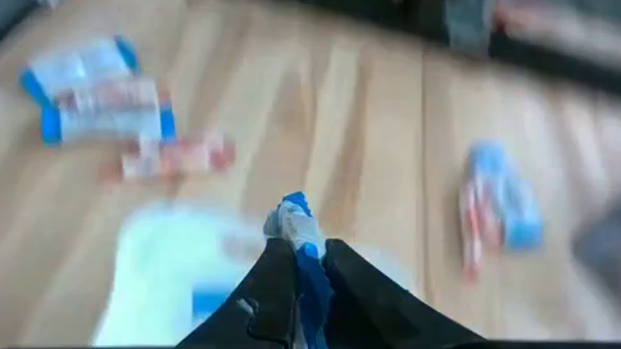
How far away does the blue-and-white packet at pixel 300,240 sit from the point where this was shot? 10.1 centimetres from the camera.
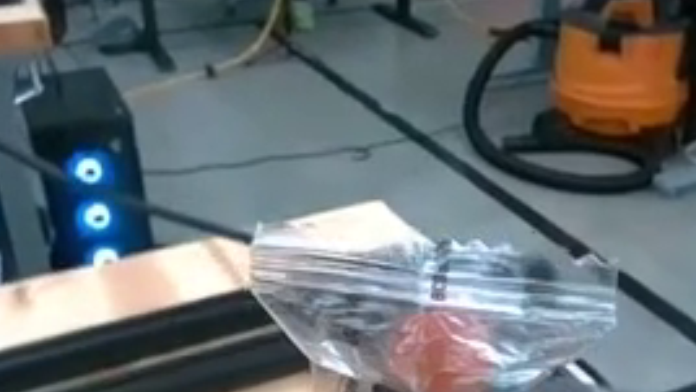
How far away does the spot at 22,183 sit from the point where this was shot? 144.6 centimetres from the camera.
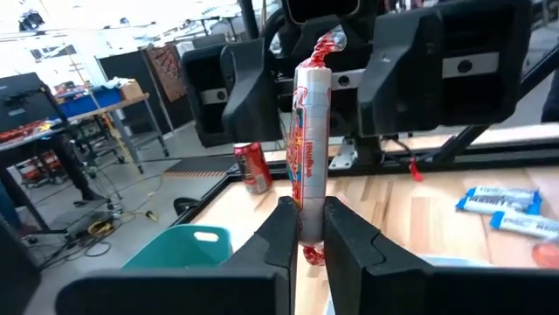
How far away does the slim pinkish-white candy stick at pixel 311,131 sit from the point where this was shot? 10.3 centimetres from the camera.
